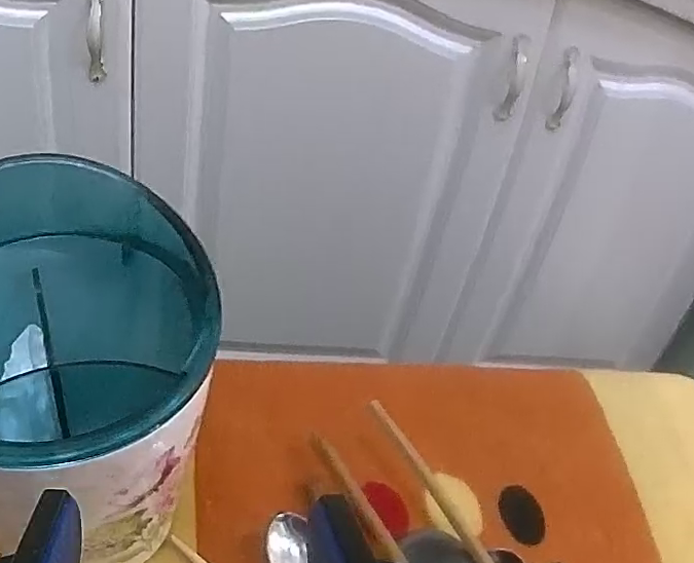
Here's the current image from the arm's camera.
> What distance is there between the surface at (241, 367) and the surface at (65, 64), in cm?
I'd say 42.5cm.
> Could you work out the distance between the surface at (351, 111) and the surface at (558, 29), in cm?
roughly 26.1cm
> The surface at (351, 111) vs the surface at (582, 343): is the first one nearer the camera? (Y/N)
Y.
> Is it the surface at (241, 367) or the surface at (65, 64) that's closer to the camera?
The surface at (241, 367) is closer to the camera.
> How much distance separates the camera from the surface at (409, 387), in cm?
The depth is 36.8cm.
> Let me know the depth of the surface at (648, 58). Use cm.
68.4cm from the camera.
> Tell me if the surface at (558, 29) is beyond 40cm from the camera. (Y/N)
Y.
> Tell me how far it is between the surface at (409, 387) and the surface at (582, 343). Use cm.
About 71.6cm.
